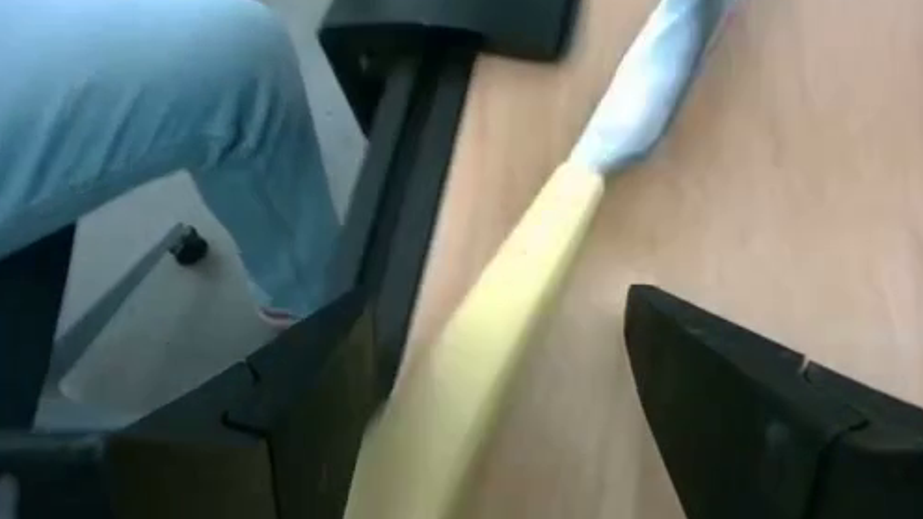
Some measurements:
the knife near (661, 45) lateral displacement relative to the gripper: Right 3.3 centimetres.
axial distance tip to the knife near (661, 45): 2.6 centimetres.
Hand cam up/down from the gripper axis for the knife near (661, 45): Up.
